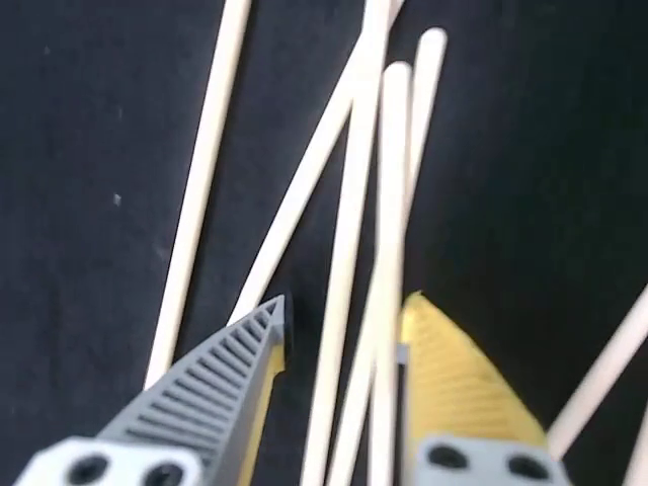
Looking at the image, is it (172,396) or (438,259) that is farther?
(438,259)

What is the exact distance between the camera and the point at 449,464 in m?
0.08

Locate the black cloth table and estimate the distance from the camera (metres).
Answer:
[91,153], 0.142 metres

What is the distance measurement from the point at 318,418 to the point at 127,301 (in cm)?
7.3

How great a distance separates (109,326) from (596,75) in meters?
0.16

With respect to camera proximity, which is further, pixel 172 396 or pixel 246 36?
pixel 246 36

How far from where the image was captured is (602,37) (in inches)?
4.46

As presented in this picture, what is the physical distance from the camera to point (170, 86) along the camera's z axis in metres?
0.14

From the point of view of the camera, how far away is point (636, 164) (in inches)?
4.66

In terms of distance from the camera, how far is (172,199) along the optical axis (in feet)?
0.47

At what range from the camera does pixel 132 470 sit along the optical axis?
7.0 cm

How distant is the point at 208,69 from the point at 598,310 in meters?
0.13

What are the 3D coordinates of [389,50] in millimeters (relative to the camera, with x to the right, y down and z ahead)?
(20, -49, 120)

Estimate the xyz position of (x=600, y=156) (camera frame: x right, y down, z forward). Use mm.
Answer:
(74, -21, 119)

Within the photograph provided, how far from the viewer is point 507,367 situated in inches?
5.27

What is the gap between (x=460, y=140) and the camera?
0.12 metres

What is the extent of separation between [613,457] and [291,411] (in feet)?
0.31
